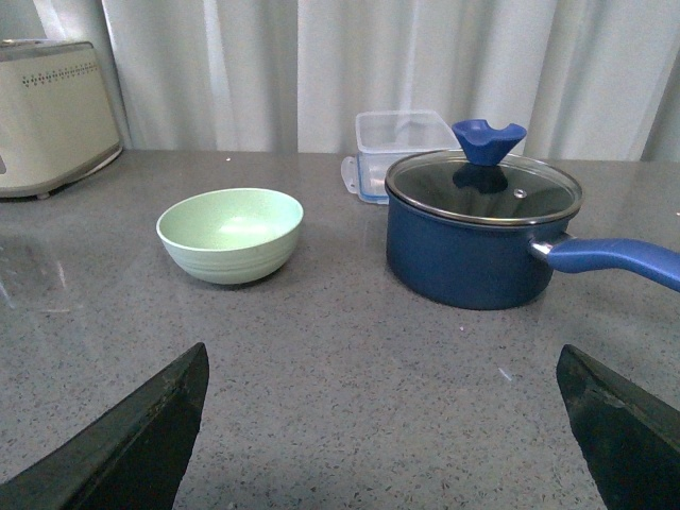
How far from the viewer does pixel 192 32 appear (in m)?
0.666

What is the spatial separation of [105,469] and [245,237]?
1.310 ft

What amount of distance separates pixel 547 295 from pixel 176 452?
0.368m

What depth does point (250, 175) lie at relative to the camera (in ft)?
2.139

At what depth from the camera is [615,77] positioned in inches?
25.81

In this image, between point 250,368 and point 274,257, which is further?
point 274,257

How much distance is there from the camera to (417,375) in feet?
0.976

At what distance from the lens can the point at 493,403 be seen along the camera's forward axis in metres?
0.277

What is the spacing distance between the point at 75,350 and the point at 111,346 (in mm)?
26

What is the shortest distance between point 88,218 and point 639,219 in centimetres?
69.0

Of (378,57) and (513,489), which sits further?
(378,57)

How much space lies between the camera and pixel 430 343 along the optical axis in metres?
0.326

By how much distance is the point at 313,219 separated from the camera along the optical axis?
0.518m

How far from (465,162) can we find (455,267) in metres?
0.118

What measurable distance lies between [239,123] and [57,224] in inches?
13.44

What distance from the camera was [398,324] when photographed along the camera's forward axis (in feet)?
1.134

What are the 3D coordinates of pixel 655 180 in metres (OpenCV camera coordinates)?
(0.480, -0.122, 0.639)

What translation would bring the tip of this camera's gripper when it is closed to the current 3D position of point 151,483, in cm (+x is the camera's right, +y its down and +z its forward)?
(-4.2, 1.8, -2.5)

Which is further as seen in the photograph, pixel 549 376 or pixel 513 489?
pixel 549 376

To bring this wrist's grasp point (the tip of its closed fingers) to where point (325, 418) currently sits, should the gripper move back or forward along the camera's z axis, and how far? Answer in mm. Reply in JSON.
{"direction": "forward", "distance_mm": 166}

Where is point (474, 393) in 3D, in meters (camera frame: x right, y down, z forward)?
(0.090, 0.090, 0.284)

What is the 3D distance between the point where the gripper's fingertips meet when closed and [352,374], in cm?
20.6

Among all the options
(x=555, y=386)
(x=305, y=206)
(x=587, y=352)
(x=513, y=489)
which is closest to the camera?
(x=513, y=489)

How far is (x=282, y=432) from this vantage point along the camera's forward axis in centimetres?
25.8

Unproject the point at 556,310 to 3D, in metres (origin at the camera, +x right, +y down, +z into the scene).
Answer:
(0.185, 0.044, 0.362)

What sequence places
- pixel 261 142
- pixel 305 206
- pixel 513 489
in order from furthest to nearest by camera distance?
pixel 261 142, pixel 305 206, pixel 513 489

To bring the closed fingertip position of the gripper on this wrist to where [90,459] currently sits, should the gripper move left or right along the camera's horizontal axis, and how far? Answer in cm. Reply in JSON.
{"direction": "left", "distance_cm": 4.6}
